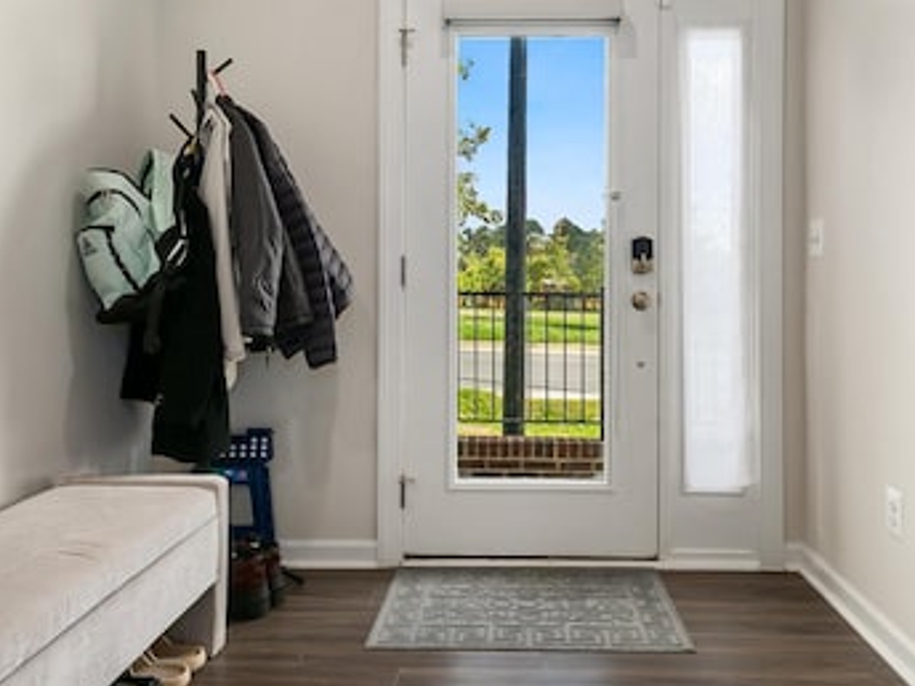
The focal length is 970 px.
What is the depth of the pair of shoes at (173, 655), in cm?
257.2
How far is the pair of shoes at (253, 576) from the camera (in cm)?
296.5
